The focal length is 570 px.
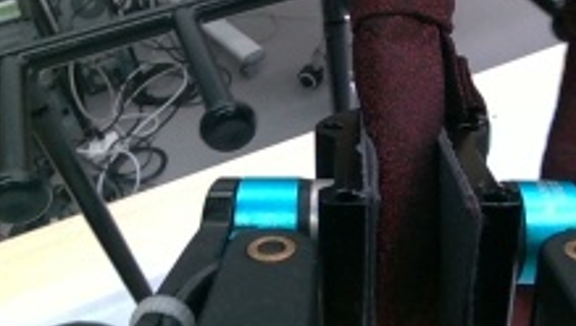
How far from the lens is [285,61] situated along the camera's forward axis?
1.619m

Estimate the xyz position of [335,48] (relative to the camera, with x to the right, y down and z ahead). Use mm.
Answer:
(16, -38, 186)

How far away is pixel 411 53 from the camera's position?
0.080 metres

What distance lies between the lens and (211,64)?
0.135m

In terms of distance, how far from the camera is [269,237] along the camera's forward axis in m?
0.074

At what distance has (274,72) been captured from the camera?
1.584 m

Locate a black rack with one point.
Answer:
(111, 40)

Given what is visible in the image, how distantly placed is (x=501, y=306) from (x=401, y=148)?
27 mm

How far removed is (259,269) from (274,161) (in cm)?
34.3

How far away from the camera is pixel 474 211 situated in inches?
2.94

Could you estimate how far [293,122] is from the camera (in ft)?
4.660

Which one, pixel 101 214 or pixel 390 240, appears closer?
pixel 390 240

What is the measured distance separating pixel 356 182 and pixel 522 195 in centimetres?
2.3

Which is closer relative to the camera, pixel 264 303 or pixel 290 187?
pixel 264 303

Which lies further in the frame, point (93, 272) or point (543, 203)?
point (93, 272)

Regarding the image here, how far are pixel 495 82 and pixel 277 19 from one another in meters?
1.423

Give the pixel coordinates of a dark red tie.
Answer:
(403, 82)

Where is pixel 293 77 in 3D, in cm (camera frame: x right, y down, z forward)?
(1.8, -23.4, 155.8)

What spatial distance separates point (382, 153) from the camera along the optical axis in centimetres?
8.8
